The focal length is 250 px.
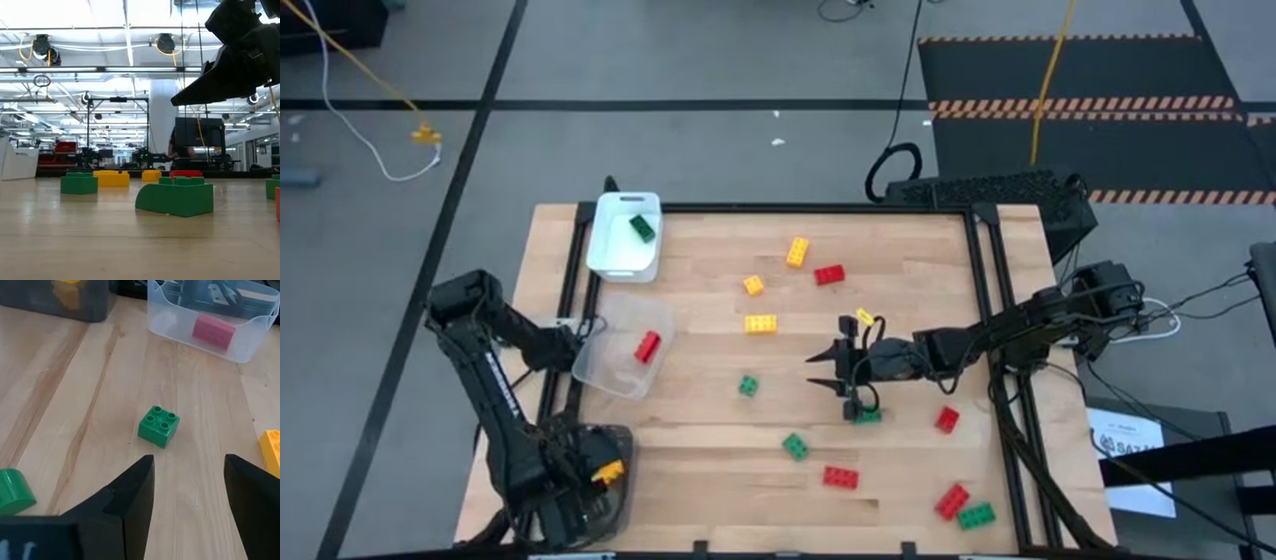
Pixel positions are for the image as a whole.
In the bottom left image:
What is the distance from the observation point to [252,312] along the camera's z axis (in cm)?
44.7

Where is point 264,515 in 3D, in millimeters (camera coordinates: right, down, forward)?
(35, 27, 68)

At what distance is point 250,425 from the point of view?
271 mm

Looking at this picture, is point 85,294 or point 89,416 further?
point 85,294

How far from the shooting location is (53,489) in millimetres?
201

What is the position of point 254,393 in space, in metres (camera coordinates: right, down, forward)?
(0.147, -0.033, 0.311)

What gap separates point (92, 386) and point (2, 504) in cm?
15.3

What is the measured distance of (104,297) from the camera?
36.6cm

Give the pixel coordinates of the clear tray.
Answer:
[214,315]

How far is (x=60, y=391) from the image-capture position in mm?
277

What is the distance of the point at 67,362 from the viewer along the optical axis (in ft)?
1.026

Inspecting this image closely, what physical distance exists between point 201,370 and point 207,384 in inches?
1.13

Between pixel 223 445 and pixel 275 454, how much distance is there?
1.92 inches

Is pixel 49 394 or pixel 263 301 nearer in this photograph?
pixel 49 394

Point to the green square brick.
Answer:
[159, 425]

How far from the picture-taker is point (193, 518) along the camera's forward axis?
0.193m

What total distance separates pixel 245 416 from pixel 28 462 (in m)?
0.225

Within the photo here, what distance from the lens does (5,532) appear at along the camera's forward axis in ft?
0.124

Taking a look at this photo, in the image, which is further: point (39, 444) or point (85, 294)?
point (85, 294)
